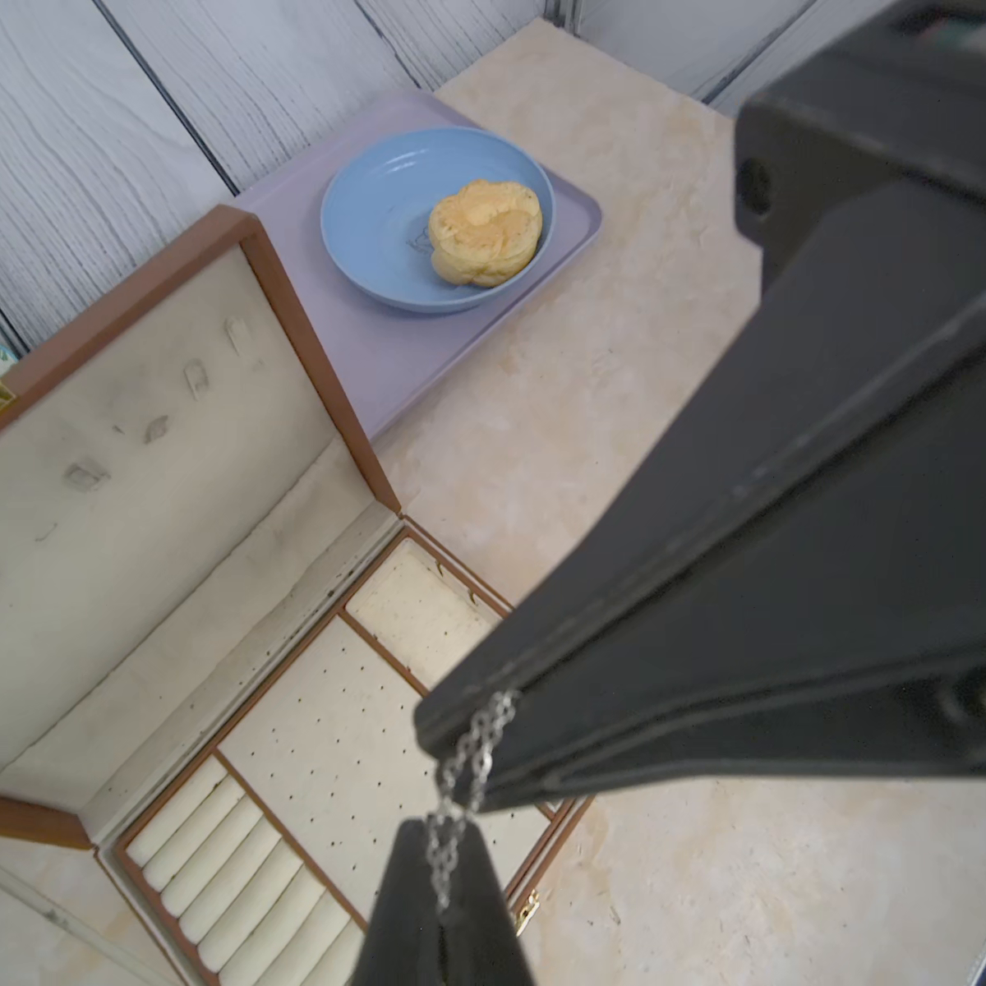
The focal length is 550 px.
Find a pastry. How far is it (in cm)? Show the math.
Location: (485, 230)
Edge pixels: (427, 228), (539, 238)
Apparent span = sqrt((539 - 427)^2 + (238 - 228)^2) = 112 px
True span: about 8.9 cm
Distance from the camera = focal length * true span / apparent span = 550 * 8.9 / 112 = 43.7 cm
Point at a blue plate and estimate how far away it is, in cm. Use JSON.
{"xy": [382, 213], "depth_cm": 50.2}
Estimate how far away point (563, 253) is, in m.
0.476
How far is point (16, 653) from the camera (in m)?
0.223
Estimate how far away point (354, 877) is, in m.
0.251
